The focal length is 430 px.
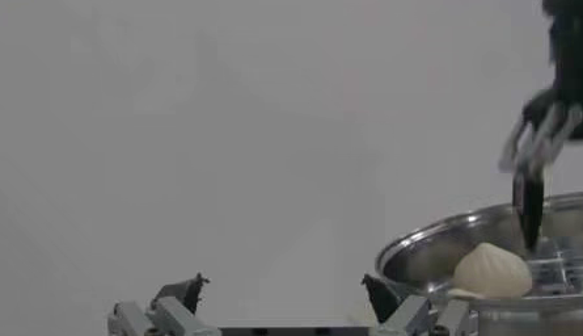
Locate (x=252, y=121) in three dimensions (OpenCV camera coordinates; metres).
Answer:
(-0.063, -0.072, 0.680)

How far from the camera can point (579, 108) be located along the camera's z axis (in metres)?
0.30

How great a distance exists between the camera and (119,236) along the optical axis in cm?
65.6

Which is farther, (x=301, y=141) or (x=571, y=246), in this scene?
(x=301, y=141)

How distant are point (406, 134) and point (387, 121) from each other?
1.56 inches

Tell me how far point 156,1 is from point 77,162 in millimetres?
271

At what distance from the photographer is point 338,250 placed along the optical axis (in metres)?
0.71

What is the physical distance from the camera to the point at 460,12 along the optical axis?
72.3 cm

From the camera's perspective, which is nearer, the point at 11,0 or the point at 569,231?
the point at 569,231

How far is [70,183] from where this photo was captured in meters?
0.64

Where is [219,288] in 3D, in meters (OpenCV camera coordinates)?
(-0.118, 0.195, 0.688)

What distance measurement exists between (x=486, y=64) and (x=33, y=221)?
0.77 m

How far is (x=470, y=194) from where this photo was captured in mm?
743

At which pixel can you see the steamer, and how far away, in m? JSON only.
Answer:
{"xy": [548, 322], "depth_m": 0.290}

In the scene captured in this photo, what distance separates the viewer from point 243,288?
694 mm

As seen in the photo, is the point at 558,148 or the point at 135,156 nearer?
the point at 558,148

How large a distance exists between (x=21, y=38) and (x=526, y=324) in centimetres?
70.7

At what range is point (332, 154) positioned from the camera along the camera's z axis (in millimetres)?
704
